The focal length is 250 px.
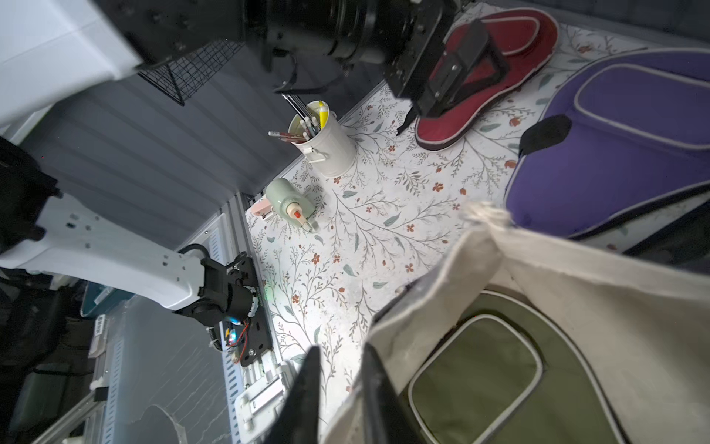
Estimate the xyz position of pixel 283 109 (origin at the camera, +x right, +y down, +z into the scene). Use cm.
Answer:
(-14.2, -23.5, 57.5)

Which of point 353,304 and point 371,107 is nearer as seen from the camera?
point 353,304

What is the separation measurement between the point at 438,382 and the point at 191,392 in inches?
18.40

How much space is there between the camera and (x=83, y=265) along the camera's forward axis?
270 millimetres

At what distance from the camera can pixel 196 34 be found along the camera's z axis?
0.477ft

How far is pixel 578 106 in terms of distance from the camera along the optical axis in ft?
1.10

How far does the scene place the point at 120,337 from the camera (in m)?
0.66

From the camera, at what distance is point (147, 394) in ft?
1.74

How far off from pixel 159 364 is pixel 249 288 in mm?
283

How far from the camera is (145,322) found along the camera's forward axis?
0.64m

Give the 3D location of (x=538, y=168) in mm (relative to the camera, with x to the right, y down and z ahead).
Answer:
(264, -64, 340)

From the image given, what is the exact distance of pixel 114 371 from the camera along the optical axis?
24.26 inches

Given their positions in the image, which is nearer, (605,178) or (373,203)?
(605,178)

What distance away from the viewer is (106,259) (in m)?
0.28

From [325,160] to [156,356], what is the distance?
56.3cm

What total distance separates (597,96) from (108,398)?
3.540 ft

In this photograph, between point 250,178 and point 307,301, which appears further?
point 250,178

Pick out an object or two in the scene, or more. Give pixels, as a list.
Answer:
- olive cover [480, 376]
